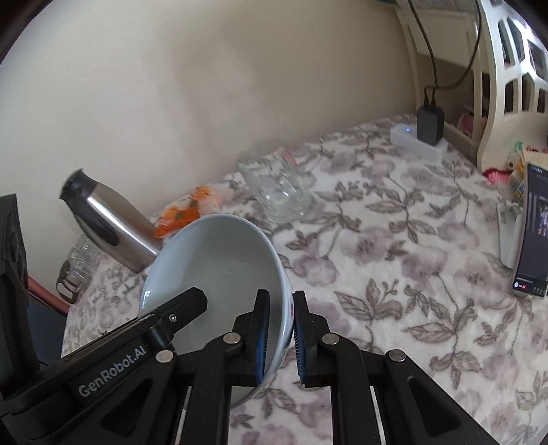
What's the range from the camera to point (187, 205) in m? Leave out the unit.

0.460

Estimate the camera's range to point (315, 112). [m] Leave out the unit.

0.476

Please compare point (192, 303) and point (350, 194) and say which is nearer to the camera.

point (192, 303)

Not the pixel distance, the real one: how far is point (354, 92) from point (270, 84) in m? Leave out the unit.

0.203

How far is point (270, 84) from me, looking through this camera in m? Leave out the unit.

0.421

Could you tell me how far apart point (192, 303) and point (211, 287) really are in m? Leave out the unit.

0.020

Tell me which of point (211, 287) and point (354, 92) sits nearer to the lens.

point (211, 287)

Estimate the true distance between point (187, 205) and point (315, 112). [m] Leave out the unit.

0.367

